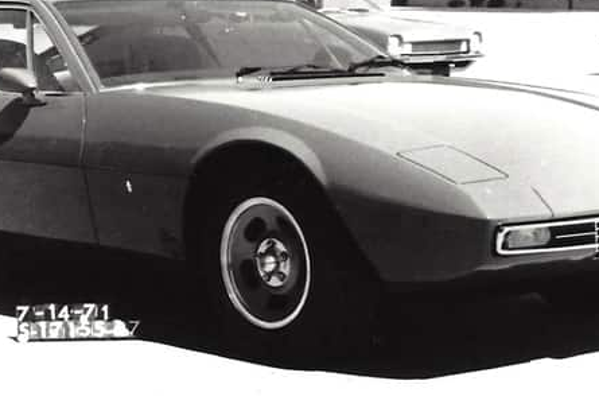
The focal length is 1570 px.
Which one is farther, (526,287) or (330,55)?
(330,55)

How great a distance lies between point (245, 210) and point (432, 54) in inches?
573

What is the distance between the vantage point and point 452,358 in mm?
5386

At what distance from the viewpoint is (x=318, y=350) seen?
511 cm

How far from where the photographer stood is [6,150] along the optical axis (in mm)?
5971

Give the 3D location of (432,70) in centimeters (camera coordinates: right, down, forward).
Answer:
(167, -159, 1958)

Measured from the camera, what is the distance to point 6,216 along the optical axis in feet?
19.7

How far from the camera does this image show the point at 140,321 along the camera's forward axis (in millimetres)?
5974

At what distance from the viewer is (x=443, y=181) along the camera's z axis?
16.0 feet

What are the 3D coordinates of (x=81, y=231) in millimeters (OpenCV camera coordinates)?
(-798, 121, 5729)

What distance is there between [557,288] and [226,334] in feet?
4.73

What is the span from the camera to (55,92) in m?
5.90

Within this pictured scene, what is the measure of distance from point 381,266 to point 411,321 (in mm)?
1135

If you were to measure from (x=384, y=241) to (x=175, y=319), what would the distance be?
54.2 inches

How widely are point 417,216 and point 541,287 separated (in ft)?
2.33

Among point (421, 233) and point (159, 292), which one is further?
point (159, 292)

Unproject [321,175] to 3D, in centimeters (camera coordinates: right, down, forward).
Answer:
(7, -7, 500)

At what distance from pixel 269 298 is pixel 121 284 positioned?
4.96 ft

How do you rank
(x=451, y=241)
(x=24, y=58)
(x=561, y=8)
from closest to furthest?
(x=451, y=241) → (x=24, y=58) → (x=561, y=8)

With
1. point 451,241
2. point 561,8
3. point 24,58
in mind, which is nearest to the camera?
point 451,241

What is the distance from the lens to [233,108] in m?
5.33

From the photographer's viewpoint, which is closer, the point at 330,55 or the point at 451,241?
the point at 451,241

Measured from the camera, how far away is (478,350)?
5.51m
